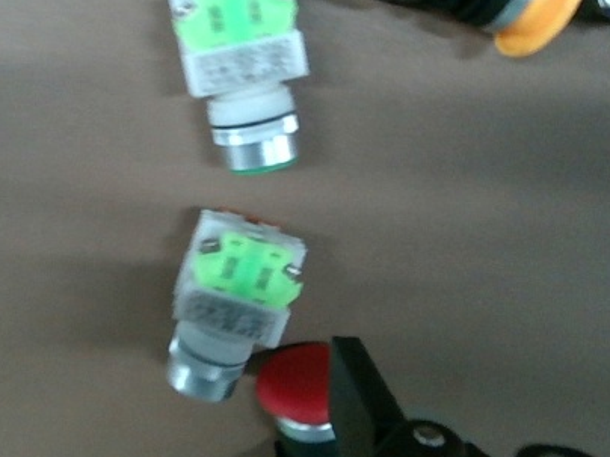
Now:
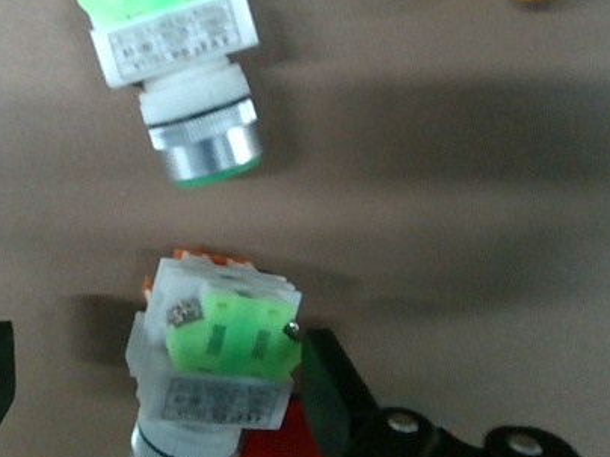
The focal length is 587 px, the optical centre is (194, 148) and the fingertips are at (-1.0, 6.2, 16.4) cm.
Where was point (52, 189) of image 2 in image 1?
[127, 164]
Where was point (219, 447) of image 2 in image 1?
[233, 353]
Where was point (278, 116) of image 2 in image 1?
[311, 125]
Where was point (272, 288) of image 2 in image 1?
[282, 241]
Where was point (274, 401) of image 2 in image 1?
[272, 324]
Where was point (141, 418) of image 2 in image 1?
[178, 331]
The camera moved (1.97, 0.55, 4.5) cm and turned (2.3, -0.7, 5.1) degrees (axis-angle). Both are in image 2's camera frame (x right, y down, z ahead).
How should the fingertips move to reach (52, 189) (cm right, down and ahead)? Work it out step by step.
In image 1: (127, 164)
Lens distortion: small
Without the rotation = (127, 164) rotated by (-2.3, 0.7, -5.1) degrees = (137, 193)
Disparity in x = 137 - 52 = 85 px
Pixels from centre = 137 - 194 = -57 px
Depth = (focal length * move right - pixels from centre * move ahead) / disparity = (587 * 1.97 - (-57) * 4.5) / 85 = (1156.39 - (-256.5)) / 85 = 1412.89 / 85 = 16.6 cm
Right of the camera = (x - centre x) * depth / focal length = (52 - 194) * 16.6 / 587 = -4.0 cm
Down from the camera = (y - centre y) * depth / focal length = (189 - 148) * 16.6 / 587 = 1.2 cm
Offset = (right, down, depth) - fingertips = (-4.0, 1.2, 16.6) - (-1.0, 6.2, 16.4) = (-3.0, -5.0, 0.2) cm
Would the fingertips close on that exact spot? no
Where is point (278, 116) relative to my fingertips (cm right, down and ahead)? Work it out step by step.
In image 1: (311, 125)
Lens distortion: small
Without the rotation = (311, 125) rotated by (-2.3, 0.7, -5.1) degrees = (317, 138)
Disparity in x = 317 - 278 = 39 px
Pixels from centre = 317 - 194 = 123 px
Depth = (focal length * move right - pixels from centre * move ahead) / disparity = (587 * 1.97 - 123 * 4.5) / 39 = (1156.39 - 553.5) / 39 = 602.89 / 39 = 15.5 cm
Right of the camera = (x - centre x) * depth / focal length = (278 - 194) * 15.5 / 587 = 2.2 cm
Down from the camera = (y - centre y) * depth / focal length = (116 - 148) * 15.5 / 587 = -0.8 cm
Offset = (right, down, depth) - fingertips = (2.2, -0.8, 15.5) - (-1.0, 6.2, 16.4) = (3.2, -7.0, -0.9) cm
Would the fingertips close on that exact spot? no
